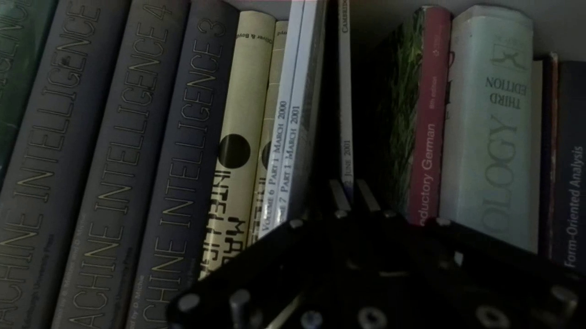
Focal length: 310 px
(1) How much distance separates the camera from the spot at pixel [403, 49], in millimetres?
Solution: Roughly 194 millimetres.
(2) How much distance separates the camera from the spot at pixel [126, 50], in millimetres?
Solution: Roughly 205 millimetres.
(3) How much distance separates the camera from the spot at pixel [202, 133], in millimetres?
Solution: Roughly 208 millimetres.
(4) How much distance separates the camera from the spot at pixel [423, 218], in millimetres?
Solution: Roughly 166 millimetres.
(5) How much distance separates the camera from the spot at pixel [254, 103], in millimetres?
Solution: Roughly 216 millimetres.
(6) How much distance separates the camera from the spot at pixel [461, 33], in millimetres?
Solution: Roughly 175 millimetres.
